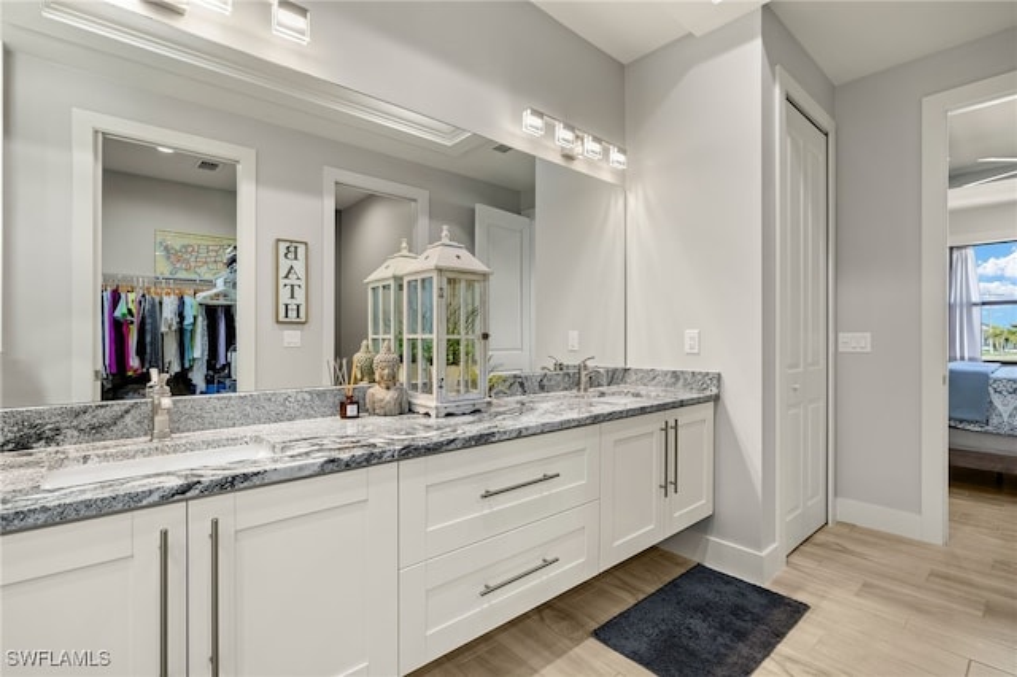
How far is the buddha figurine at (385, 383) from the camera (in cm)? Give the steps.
Edge pixels: (387, 342), (387, 416)
True size: about 26.4 cm
Size in pixels = 416 - 342 = 74 px
Focal length: about 480 px
Distance from the camera = focal length * true size / size in pixels = 480 * 26.4 / 74 = 171.2 cm
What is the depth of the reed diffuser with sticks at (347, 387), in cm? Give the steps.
Edge pixels: (341, 359), (352, 418)
True size: about 21.4 cm
Size in pixels = sqrt((352 - 341)^2 + (418 - 359)^2) = 60 px
Distance from the camera = focal length * true size / size in pixels = 480 * 21.4 / 60 = 171.2 cm
